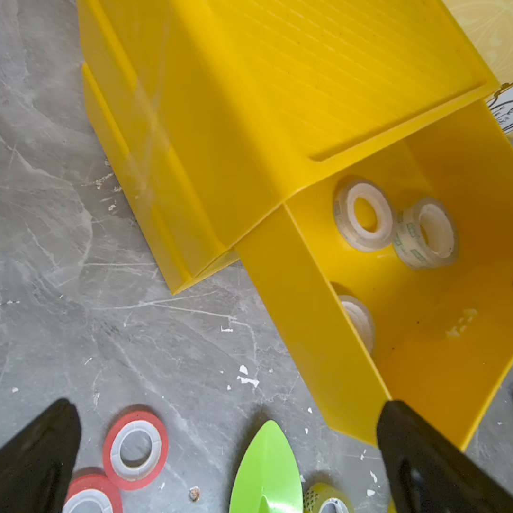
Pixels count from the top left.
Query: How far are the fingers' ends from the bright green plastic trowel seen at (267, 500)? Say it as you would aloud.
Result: ten inches
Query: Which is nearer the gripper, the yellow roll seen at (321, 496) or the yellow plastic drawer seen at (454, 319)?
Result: the yellow plastic drawer
